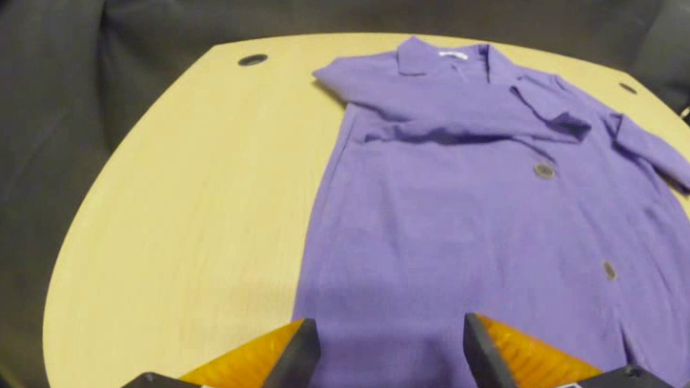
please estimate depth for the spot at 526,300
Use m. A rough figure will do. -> 0.19m
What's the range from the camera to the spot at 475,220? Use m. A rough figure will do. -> 0.24m
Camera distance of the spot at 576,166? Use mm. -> 274mm
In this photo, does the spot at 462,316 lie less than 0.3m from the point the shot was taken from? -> yes
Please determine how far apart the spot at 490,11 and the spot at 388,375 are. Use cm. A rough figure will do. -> 75cm
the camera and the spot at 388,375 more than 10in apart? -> no
